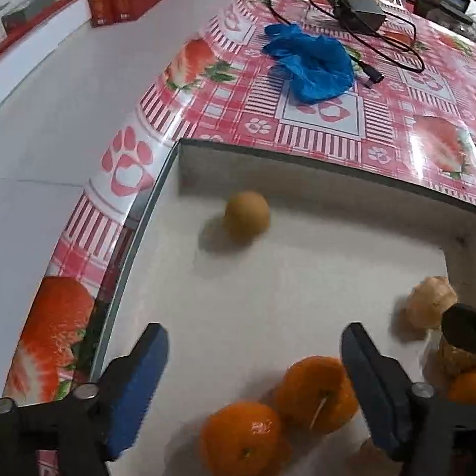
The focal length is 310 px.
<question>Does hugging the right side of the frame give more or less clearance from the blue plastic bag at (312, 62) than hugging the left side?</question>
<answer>less</answer>
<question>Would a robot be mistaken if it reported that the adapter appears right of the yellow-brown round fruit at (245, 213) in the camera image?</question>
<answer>no</answer>
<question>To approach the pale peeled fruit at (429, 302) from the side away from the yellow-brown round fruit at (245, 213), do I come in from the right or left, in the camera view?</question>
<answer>right</answer>
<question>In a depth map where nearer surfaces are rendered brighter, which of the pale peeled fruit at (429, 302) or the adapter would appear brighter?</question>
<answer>the pale peeled fruit</answer>
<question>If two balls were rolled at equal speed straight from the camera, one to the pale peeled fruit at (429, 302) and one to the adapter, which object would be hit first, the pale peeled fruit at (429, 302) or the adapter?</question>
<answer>the pale peeled fruit</answer>
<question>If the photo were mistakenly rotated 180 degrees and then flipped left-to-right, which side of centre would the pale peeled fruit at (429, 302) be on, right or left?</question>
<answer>right</answer>
